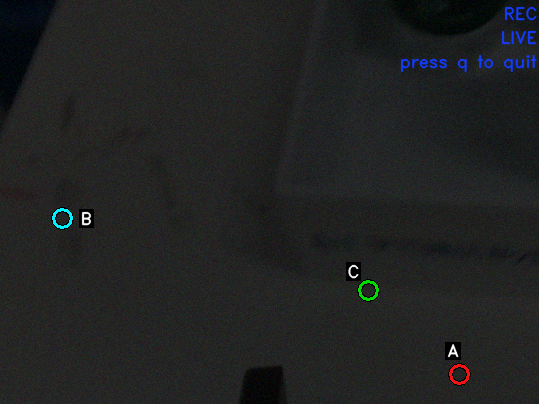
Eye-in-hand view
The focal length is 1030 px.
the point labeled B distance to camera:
528 mm.
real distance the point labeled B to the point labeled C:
162 mm.
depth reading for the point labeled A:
446 mm.
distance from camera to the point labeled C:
475 mm.
